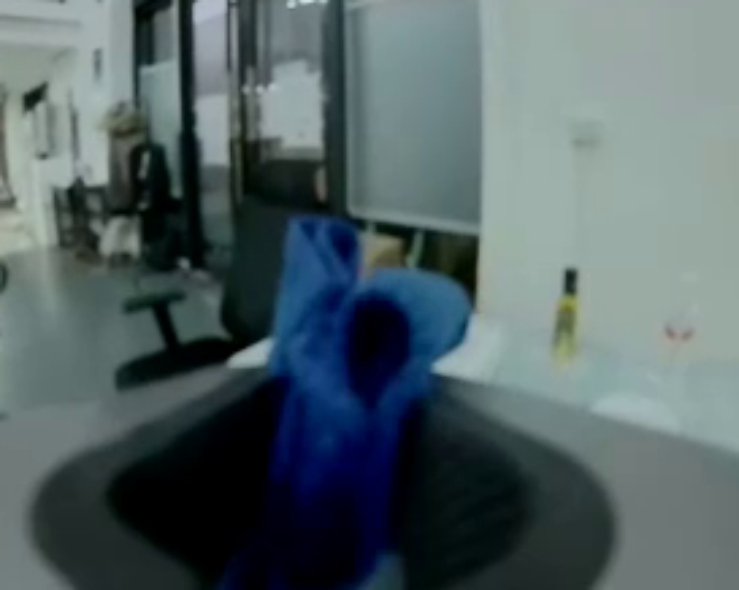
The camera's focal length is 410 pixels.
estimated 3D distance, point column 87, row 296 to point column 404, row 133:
2.712 m
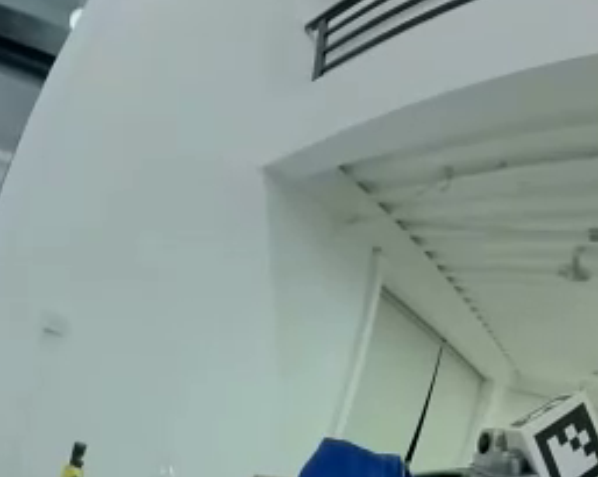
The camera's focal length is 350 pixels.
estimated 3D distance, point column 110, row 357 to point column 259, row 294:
0.873 m
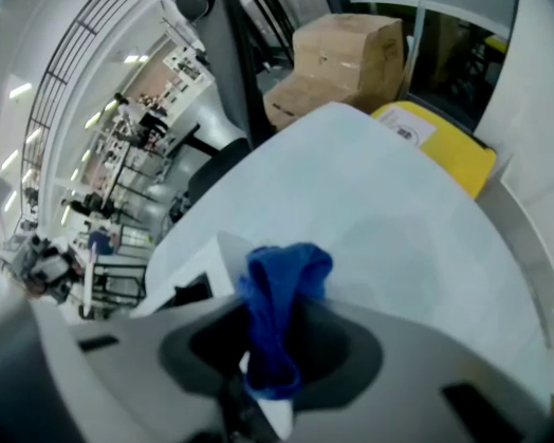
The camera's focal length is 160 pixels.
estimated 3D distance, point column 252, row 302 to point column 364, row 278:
0.116 m
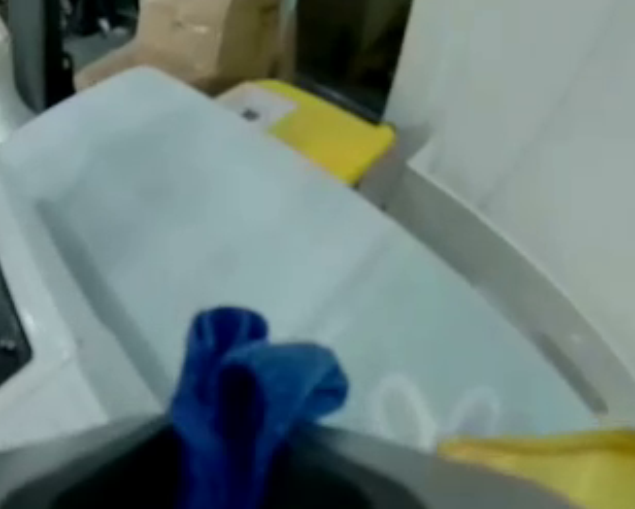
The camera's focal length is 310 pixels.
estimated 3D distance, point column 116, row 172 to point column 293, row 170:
0.179 m
